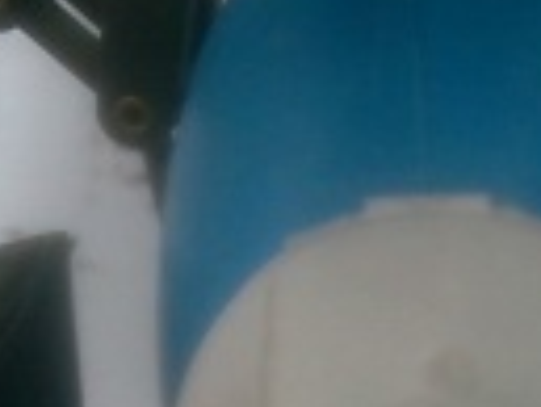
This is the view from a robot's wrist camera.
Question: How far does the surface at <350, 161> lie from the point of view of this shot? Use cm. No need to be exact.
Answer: approx. 7 centimeters

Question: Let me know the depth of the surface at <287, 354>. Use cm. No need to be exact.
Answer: approx. 6 centimeters

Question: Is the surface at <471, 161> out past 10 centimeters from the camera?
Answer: nope

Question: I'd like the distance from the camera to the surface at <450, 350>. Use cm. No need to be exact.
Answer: approx. 6 centimeters

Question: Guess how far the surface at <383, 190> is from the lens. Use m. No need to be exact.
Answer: approx. 0.06 meters

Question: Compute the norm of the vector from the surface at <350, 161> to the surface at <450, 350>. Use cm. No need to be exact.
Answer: approx. 2 centimeters

